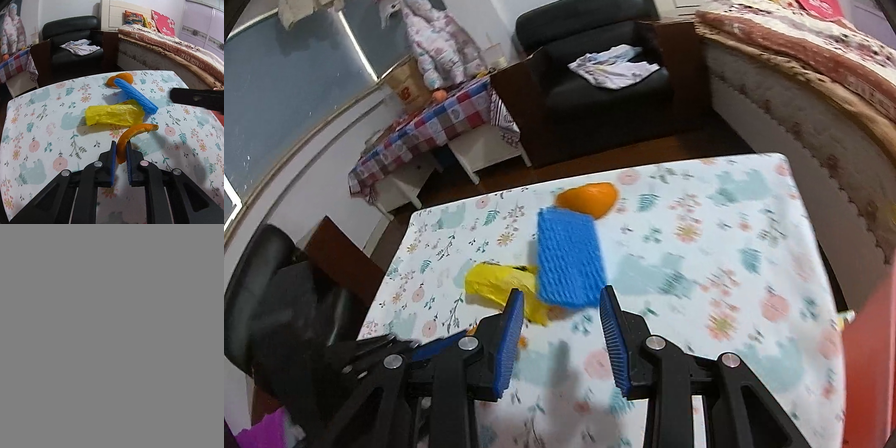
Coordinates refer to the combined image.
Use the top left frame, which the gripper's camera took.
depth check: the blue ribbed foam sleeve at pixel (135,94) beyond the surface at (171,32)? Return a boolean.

False

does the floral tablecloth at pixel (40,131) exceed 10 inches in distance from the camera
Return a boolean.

False

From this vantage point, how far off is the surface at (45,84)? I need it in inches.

Around 36.8 inches

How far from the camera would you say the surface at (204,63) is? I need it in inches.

Around 16.3 inches

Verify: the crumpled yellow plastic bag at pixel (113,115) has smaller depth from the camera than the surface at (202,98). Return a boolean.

False

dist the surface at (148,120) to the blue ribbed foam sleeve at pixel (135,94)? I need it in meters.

Around 0.050 meters

